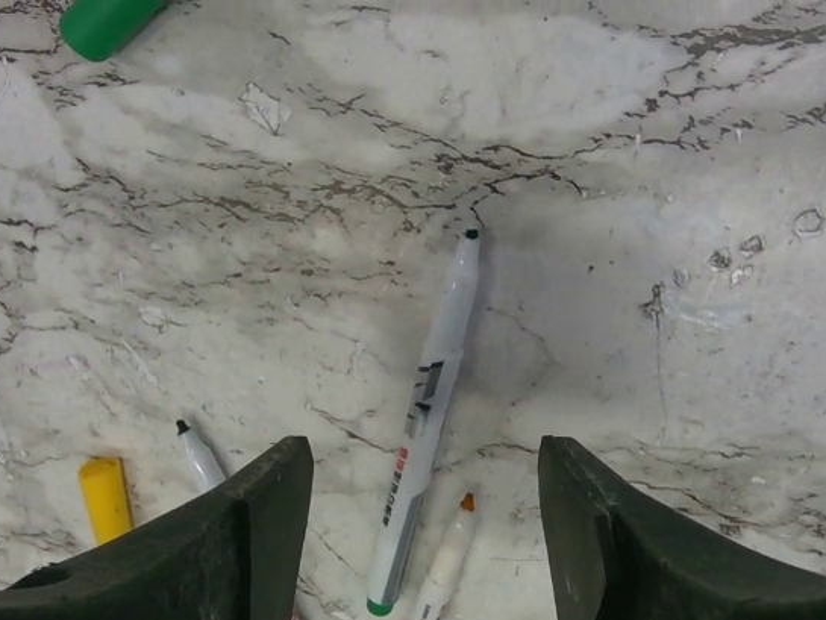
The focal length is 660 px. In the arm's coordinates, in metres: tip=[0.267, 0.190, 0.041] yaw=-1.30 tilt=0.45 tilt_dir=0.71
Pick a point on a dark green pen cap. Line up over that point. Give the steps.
Dark green pen cap: pixel (91, 31)
Where the gripper would land: (448, 395)
Offset right in the picture ≈ -0.074 m
Offset up in the picture ≈ 0.085 m
Picture right, in the arm's axes = (cos(yaw), sin(yaw)) = (cos(-1.30), sin(-1.30)) = (0.267, -0.964)
Picture up, in the arm's axes = (-sin(yaw), cos(yaw)) = (0.964, 0.267)
Move = offset right × picture right + offset up × picture up = -0.074 × (0.267, -0.964) + 0.085 × (0.964, 0.267) = (0.062, 0.094) m
New position = tip + move = (0.267, 0.190) + (0.062, 0.094) = (0.329, 0.284) m
Length of the move = √(0.062² + 0.094²) = 0.113 m
Lined up before the move (within 0.02 m)? 0.113 ≥ 0.02, so no
